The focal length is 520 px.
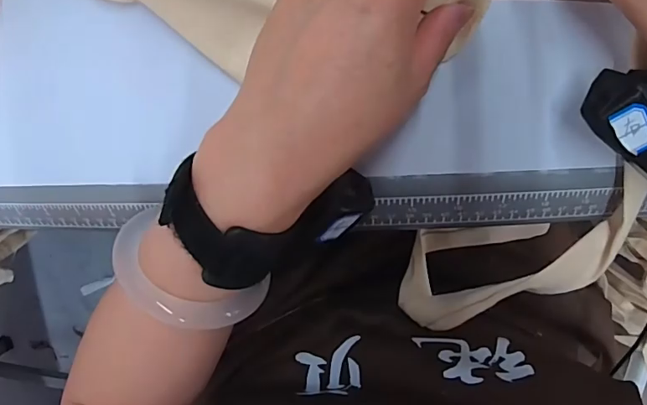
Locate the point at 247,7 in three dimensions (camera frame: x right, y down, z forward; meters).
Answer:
(-0.037, -0.093, 0.233)

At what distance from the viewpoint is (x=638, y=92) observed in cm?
18.5

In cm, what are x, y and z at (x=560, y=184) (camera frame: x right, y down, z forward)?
(13.0, -0.8, 26.3)

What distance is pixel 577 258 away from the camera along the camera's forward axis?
274mm

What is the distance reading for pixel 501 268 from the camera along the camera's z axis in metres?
0.404

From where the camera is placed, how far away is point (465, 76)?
252 mm

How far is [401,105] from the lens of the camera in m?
0.201

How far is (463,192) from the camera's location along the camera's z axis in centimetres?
27.0

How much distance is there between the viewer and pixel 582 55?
0.792ft

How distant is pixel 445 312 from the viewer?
321mm

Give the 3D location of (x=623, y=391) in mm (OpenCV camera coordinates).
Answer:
(166, 109, 239)

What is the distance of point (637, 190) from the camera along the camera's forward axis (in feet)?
0.800
